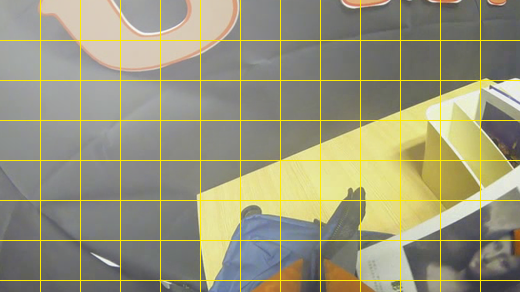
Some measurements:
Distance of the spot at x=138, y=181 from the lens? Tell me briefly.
The spot at x=138, y=181 sits about 564 mm away.

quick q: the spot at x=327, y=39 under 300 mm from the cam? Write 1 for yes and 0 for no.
0

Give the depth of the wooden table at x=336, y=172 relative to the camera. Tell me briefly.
613 mm.

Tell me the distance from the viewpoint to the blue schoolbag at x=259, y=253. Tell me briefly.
I'd estimate 383 mm.

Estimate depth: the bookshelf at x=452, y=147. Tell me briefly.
I'd estimate 344 mm.

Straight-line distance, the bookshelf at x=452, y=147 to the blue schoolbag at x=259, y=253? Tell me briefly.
roughly 406 mm

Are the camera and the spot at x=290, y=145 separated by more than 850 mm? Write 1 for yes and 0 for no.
0

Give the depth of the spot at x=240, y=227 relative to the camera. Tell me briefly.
Around 431 mm.

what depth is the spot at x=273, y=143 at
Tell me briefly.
Looks like 645 mm.

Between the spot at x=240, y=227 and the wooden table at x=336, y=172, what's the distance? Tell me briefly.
roughly 314 mm

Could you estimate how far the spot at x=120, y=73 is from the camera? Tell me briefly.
The spot at x=120, y=73 sits about 389 mm away.

